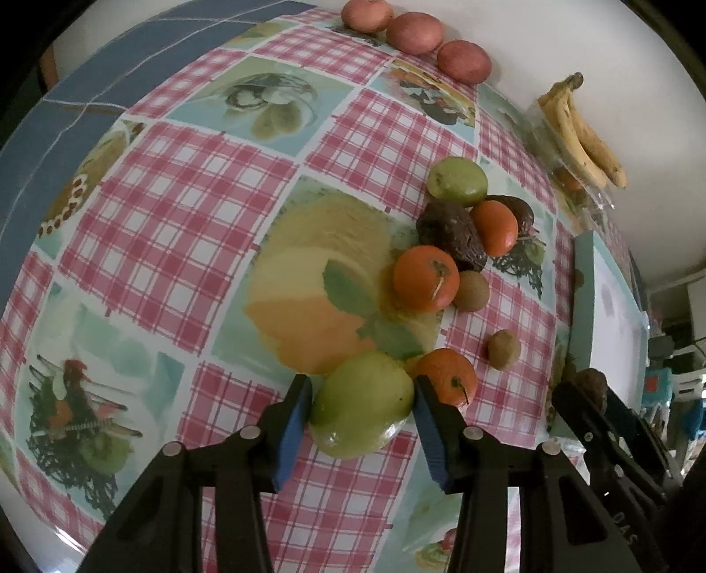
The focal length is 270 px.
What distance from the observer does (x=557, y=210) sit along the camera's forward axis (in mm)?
241

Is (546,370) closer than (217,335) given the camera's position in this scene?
No

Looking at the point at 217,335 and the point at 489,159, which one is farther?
the point at 489,159

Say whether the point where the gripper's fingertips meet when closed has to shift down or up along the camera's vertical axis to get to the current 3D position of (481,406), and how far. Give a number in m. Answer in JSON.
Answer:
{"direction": "down", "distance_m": 0.029}

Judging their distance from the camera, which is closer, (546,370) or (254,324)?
(254,324)

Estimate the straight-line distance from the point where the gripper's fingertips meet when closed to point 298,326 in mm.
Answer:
39

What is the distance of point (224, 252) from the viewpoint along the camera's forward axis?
0.409ft

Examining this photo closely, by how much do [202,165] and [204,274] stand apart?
72 mm

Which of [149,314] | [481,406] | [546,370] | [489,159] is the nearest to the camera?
[149,314]

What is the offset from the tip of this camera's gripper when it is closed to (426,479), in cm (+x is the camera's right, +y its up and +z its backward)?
(4.1, -6.6, -0.4)

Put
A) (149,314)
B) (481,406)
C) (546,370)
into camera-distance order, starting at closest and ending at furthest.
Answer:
1. (149,314)
2. (481,406)
3. (546,370)

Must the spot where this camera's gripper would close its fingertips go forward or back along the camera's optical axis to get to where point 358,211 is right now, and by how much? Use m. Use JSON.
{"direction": "forward", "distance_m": 0.024}

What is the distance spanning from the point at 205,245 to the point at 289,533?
0.156 metres

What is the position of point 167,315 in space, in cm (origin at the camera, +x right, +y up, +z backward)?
(-9.3, -0.3, -10.9)

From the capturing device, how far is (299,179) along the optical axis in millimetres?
146

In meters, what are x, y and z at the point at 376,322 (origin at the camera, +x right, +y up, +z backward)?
(0.010, -0.007, -0.145)

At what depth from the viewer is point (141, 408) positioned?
9.4cm

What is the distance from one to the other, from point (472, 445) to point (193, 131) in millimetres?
223

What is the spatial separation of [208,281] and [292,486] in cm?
11.0

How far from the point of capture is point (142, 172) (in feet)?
0.369

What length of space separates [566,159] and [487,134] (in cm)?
12.6

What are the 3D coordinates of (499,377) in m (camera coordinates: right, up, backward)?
(0.100, -0.047, -0.168)

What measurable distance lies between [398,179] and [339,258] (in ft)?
0.255

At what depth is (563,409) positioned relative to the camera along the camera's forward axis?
0.115 m

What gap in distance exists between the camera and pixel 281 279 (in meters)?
0.132

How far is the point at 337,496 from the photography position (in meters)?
0.117

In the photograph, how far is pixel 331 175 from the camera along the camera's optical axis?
6.04 inches
